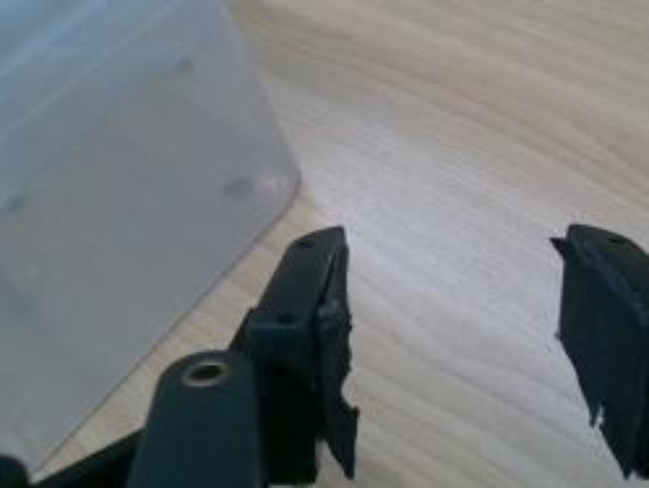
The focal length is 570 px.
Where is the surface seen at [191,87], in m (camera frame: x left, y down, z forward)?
(0.040, -0.048, 0.180)

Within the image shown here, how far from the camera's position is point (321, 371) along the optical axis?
7.6cm

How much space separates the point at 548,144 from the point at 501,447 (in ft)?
0.411

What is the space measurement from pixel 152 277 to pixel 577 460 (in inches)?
5.98

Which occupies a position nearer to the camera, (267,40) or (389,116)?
(389,116)

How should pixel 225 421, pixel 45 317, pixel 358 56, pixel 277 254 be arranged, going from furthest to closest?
pixel 358 56, pixel 277 254, pixel 45 317, pixel 225 421

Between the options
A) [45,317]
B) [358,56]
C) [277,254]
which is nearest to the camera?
[45,317]

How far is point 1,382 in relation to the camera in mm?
186

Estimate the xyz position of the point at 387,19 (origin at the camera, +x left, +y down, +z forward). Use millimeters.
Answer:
(-34, -120, 298)

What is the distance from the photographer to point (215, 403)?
0.067 metres

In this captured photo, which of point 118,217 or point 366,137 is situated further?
point 366,137

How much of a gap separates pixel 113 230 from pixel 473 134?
0.481 feet

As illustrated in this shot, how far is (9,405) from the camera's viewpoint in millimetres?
193

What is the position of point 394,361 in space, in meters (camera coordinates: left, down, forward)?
(-0.025, 0.040, 0.195)

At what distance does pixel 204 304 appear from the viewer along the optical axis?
0.230 meters

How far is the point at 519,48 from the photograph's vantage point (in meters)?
0.261

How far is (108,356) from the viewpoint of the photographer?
212 millimetres

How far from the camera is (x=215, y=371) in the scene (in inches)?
2.90

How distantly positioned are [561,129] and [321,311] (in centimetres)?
18.9

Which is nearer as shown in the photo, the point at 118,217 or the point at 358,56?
the point at 118,217

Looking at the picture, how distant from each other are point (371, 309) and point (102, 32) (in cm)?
12.1

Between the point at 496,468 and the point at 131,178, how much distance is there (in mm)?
141

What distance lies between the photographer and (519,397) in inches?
6.94
